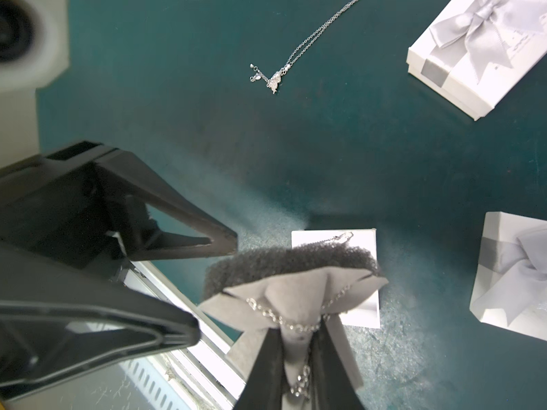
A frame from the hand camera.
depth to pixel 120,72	37.3 centimeters
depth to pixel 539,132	15.7 centimeters
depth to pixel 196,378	28.2 centimeters
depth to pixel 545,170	15.5 centimeters
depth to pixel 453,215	17.9 centimeters
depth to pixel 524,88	16.2 centimeters
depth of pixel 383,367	19.8 centimeters
